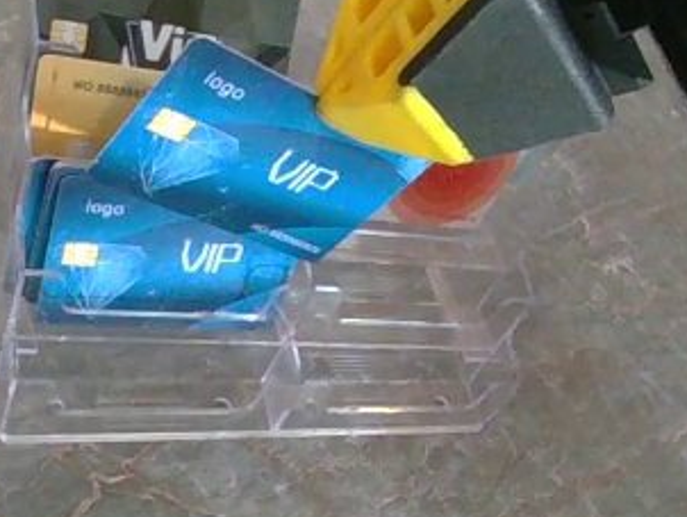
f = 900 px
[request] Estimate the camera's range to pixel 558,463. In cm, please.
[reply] 38.6 cm
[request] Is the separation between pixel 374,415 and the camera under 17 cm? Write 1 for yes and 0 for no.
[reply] 0
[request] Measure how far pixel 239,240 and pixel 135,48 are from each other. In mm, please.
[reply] 68 mm
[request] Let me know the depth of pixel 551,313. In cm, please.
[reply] 44.4 cm
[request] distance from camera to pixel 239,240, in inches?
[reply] 11.2 in
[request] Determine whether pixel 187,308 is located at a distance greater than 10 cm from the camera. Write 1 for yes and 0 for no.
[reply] 1
